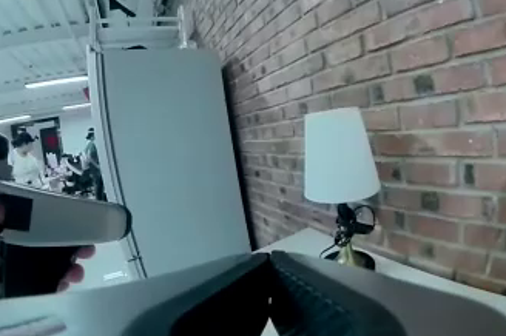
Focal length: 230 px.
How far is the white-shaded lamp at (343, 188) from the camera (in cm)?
45.4
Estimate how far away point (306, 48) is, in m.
0.658
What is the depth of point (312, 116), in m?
0.456
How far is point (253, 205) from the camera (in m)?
1.156
